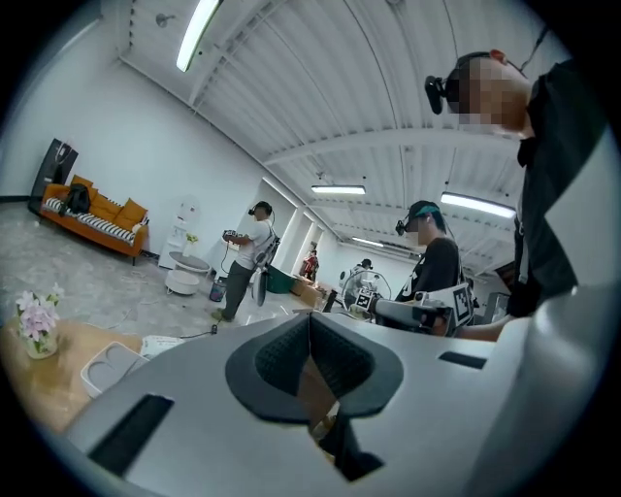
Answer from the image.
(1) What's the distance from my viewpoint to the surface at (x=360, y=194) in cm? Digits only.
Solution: 313
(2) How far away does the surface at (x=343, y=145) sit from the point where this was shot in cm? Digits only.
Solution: 177
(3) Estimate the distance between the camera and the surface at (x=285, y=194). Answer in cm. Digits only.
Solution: 400
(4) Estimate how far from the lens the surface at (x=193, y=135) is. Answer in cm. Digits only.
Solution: 187
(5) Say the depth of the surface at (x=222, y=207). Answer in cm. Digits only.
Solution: 272
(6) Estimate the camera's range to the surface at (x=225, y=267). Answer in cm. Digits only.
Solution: 260
